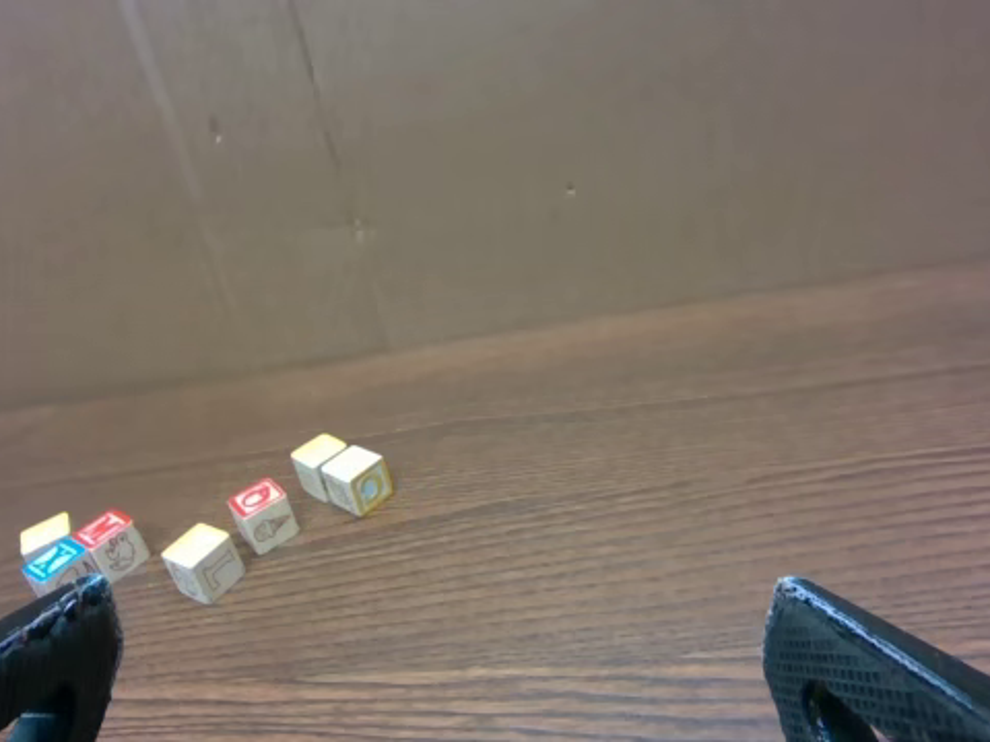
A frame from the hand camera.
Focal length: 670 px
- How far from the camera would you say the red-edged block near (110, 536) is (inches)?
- 16.4 in
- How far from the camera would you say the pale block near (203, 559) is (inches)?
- 14.9 in
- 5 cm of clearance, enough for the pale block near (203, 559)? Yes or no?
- Yes
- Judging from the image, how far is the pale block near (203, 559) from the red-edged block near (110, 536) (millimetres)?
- 82 mm
